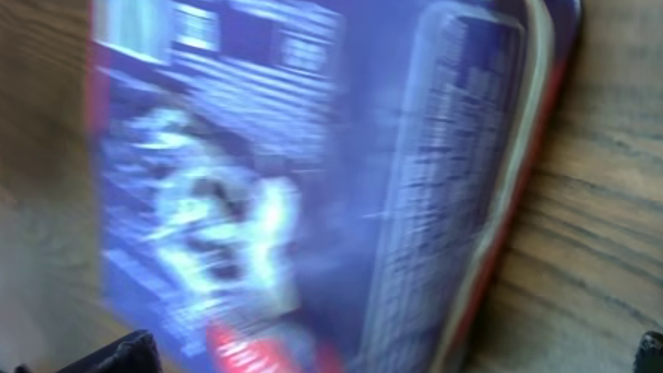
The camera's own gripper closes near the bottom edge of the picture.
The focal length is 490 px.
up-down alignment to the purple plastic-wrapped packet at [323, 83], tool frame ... 5 centimetres up
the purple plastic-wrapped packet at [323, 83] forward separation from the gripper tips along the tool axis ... 2 centimetres
